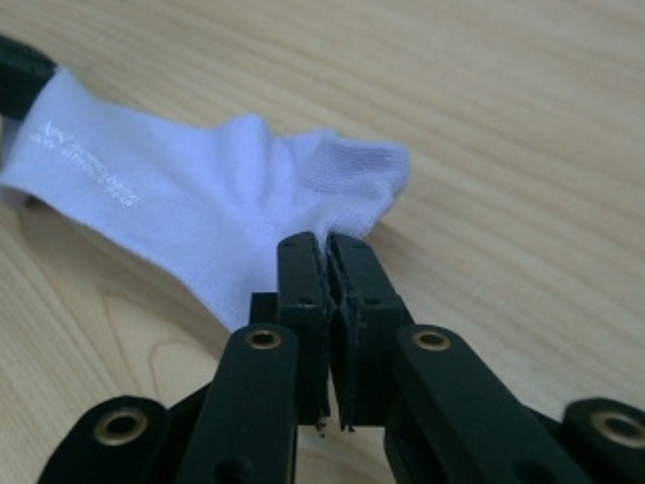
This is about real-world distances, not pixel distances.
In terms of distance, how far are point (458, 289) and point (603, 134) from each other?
0.079m

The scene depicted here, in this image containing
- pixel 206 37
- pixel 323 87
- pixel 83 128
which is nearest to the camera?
pixel 83 128

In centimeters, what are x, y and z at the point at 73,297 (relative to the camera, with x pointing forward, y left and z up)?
(14.3, 8.5, -1.9)

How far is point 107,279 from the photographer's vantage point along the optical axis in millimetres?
146

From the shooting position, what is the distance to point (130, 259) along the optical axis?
0.149 meters

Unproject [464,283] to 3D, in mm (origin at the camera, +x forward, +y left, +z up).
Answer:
(134, -42, -12)

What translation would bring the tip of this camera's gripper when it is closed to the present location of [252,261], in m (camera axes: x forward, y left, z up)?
(0.014, 0.019, 0.001)

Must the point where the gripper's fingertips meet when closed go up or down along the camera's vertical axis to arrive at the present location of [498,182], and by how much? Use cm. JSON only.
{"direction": "up", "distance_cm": 2.6}

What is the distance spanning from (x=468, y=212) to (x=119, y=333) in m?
0.119

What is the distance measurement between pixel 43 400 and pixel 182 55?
16.2cm

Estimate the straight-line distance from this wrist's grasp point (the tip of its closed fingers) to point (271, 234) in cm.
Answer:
2.8

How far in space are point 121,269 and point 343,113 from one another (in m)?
0.103

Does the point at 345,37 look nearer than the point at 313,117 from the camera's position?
No

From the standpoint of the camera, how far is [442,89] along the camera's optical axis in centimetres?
17.7

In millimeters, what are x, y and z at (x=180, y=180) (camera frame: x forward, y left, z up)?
(157, 52, 23)

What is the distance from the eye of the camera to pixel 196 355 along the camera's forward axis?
0.128m

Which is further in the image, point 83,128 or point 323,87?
point 323,87

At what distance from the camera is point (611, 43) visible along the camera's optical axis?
7.11 inches

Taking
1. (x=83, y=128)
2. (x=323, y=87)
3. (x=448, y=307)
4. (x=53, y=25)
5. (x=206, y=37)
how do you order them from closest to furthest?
1. (x=448, y=307)
2. (x=83, y=128)
3. (x=323, y=87)
4. (x=206, y=37)
5. (x=53, y=25)

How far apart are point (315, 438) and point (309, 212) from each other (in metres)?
0.064

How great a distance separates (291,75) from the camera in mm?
191

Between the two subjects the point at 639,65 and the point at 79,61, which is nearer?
the point at 639,65

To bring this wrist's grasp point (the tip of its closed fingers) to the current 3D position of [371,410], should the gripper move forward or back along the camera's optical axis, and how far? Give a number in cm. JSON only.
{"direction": "back", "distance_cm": 3.4}

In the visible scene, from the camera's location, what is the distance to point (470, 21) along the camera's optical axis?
19.7 cm

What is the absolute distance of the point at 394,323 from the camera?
0.077 meters

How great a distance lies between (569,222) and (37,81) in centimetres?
19.0

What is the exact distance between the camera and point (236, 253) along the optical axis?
0.128 m
